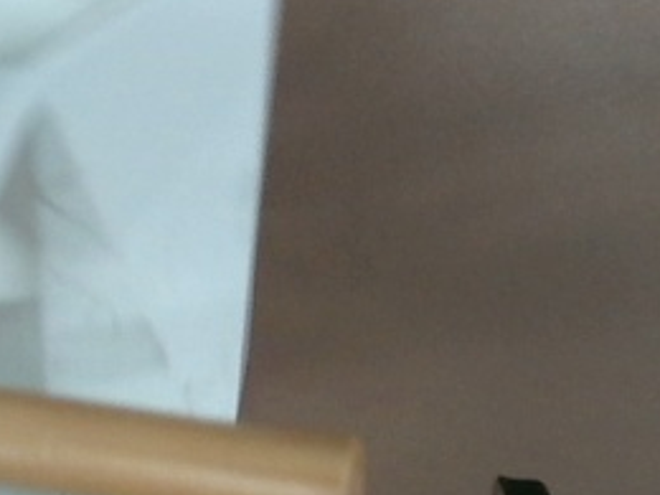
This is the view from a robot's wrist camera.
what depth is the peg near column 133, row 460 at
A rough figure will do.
around 10 cm
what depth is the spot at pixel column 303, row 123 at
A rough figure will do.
around 37 cm
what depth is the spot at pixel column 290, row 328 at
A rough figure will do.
around 38 cm
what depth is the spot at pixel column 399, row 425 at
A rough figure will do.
around 39 cm
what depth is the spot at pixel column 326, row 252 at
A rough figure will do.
around 38 cm
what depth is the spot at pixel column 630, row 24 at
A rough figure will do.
around 39 cm
